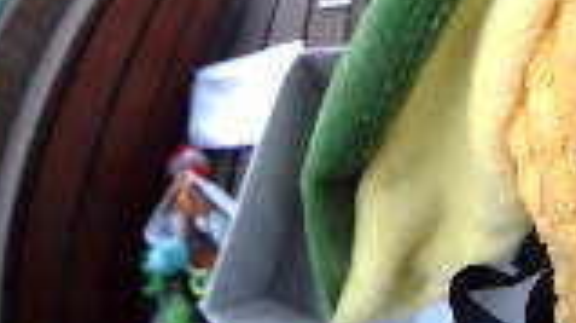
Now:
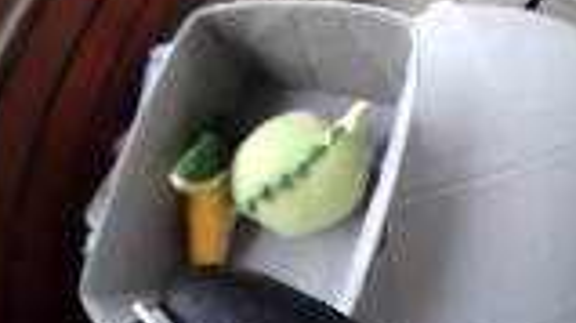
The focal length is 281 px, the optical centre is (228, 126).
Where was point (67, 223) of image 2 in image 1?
[122, 243]
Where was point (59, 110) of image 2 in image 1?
[112, 134]
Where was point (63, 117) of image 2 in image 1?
[116, 141]
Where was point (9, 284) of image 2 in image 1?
[65, 307]
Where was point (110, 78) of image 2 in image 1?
[159, 101]
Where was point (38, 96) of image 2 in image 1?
[91, 121]
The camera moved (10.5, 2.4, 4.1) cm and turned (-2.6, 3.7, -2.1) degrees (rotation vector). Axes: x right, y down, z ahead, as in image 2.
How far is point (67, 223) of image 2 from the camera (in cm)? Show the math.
Same point in image 1: (122, 243)
Lens distortion: too large to triangulate
Depth ~ 80.9 cm
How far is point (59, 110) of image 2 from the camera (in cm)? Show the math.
Same point in image 1: (112, 134)
Lens distortion: too large to triangulate
Depth ~ 81.9 cm
